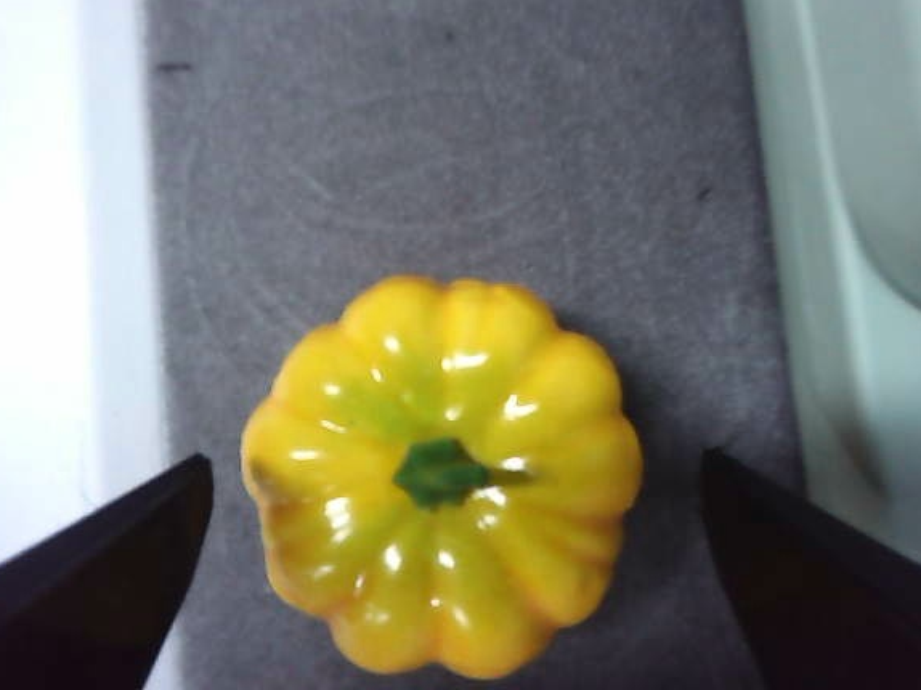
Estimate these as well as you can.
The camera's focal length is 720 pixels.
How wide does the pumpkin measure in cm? 7.6 cm.
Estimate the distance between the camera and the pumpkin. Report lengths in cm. 12.8 cm.
